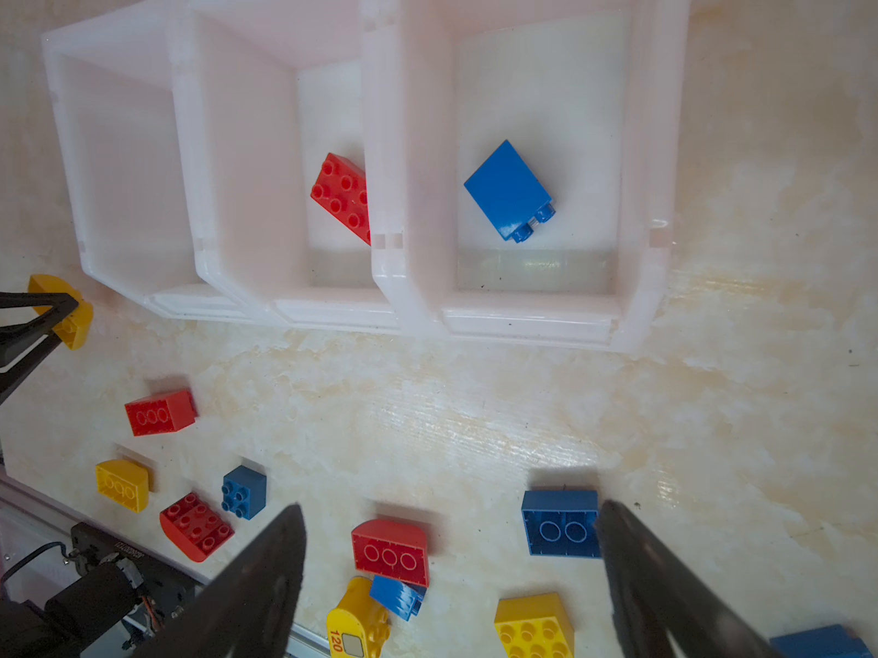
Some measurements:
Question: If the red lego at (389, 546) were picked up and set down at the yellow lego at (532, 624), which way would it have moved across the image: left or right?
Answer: Right

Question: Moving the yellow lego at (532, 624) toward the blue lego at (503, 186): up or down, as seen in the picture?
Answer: Up

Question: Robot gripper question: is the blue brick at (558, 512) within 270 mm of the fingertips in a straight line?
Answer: Yep

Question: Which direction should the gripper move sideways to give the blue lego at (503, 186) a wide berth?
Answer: Left

